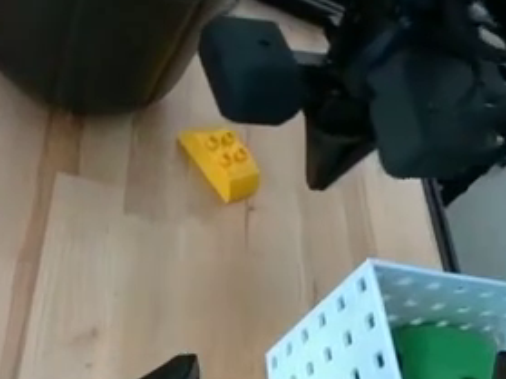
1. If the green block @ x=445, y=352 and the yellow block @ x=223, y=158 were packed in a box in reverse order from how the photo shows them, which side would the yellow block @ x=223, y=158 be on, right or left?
right
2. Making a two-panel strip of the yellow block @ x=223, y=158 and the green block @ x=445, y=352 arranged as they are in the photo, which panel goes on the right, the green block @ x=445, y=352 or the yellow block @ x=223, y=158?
the green block
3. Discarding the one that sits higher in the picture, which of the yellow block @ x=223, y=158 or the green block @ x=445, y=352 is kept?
the green block
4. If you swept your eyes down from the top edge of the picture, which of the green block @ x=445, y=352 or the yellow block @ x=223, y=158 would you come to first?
the yellow block
